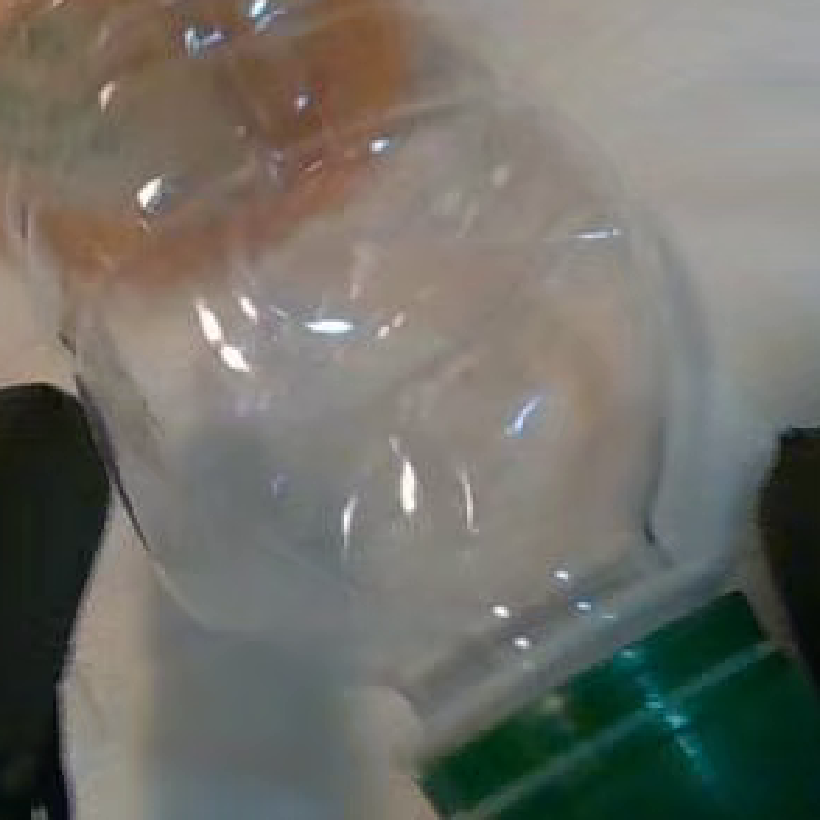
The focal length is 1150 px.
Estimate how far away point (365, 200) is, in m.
0.100
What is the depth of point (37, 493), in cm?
9.0
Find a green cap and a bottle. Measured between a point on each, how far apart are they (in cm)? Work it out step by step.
Green cap: at (659, 807), depth ≈ 8.0 cm
Bottle: at (373, 317), depth ≈ 9.7 cm
Difference across the image ≈ 4.0 cm
Depth difference = 9.7 - 8.0 = 1.7 cm
Total distance = sqrt(difference across the image^2 + depth difference^2) = sqrt(4.0^2 + 1.7^2) = 4.3 cm
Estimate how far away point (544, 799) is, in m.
0.083
